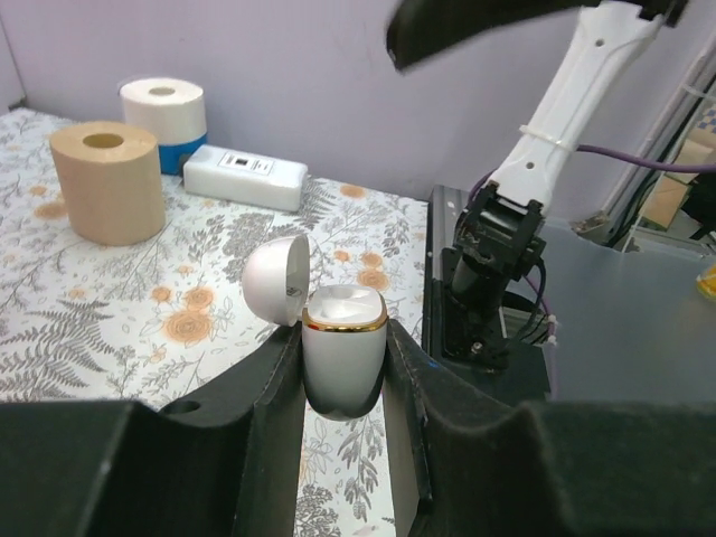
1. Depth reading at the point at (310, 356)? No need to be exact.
That's 114 mm.
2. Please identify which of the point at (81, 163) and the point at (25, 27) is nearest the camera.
The point at (81, 163) sits closer.
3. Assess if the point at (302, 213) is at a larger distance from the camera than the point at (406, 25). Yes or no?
Yes.
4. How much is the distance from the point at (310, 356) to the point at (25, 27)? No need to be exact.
Somewhere around 881 mm.
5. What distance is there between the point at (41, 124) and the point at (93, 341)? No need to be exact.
About 503 mm, straight-line.
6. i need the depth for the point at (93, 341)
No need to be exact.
401 mm from the camera.
